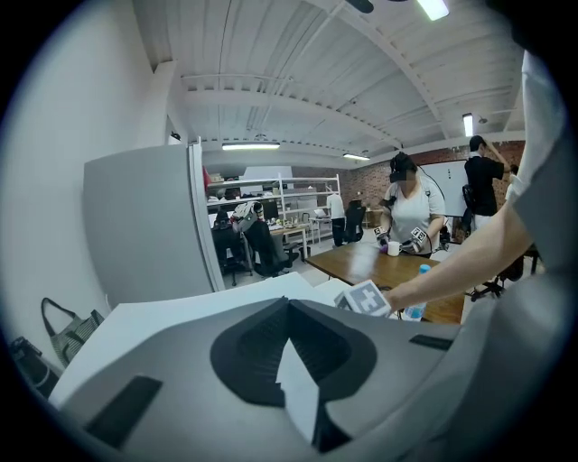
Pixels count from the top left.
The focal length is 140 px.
> Give the depth of the point at x=325, y=122 relative to the camera. In m, please.
2.77 m or so.
> Give the depth of the point at x=349, y=281 relative to the camera. In m, please.
0.73 m or so.
> Give the depth of the point at x=340, y=139 relative to the camera. In m, please.
3.66 m or so.
> Give the depth of the point at x=318, y=120 relative to the camera. In m, please.
2.69 m or so.
